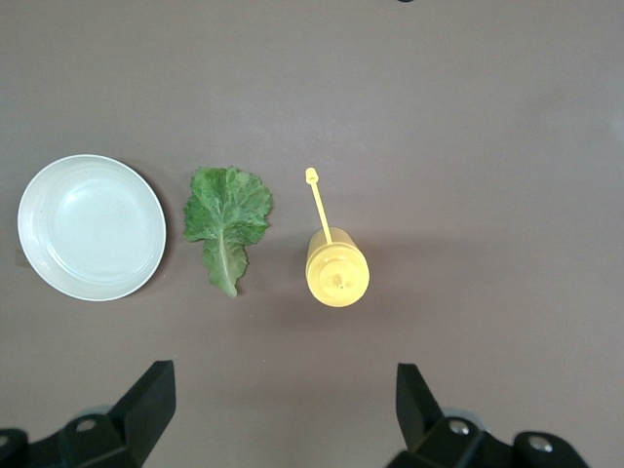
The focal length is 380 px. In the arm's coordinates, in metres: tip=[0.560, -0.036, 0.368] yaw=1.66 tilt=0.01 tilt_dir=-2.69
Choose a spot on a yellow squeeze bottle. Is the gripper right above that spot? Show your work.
Yellow squeeze bottle: at (336, 268)
Where the gripper would land: (305, 250)
Gap right in the picture ≈ 0.034 m
Gap up in the picture ≈ 0.007 m (measured in the arm's xy plane; from this camera angle, the point appears below the landing spot)
Picture right, in the arm's axes = (cos(yaw), sin(yaw)) = (cos(1.66), sin(1.66)) = (-0.089, 0.996)
Picture up, in the arm's axes = (-sin(yaw), cos(yaw)) = (-0.996, -0.089)
Move = gap right × picture right + gap up × picture up = 0.034 × (-0.089, 0.996) + 0.007 × (-0.996, -0.089) = (-0.010, 0.033) m
New position = tip + move = (0.560, -0.036) + (-0.010, 0.033) = (0.550, -0.003) m
Distance to move = √((-0.010)² + 0.033²) = 0.034 m
Lined up (within 0.02 m)? 0.034 ≥ 0.02, so no
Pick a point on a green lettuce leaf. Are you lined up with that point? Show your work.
Green lettuce leaf: at (228, 207)
Where the gripper would land: (305, 250)
Gap right in the picture ≈ -0.101 m
Gap up in the picture ≈ 0.062 m
Picture right, in the arm's axes = (cos(yaw), sin(yaw)) = (cos(1.66), sin(1.66)) = (-0.089, 0.996)
Picture up, in the arm's axes = (-sin(yaw), cos(yaw)) = (-0.996, -0.089)
Move = gap right × picture right + gap up × picture up = -0.101 × (-0.089, 0.996) + 0.062 × (-0.996, -0.089) = (-0.053, -0.106) m
New position = tip + move = (0.560, -0.036) + (-0.053, -0.106) = (0.507, -0.142) m
Distance to move = √((-0.053)² + (-0.106)²) = 0.119 m
Lined up (within 0.02 m)? 0.119 ≥ 0.02, so no
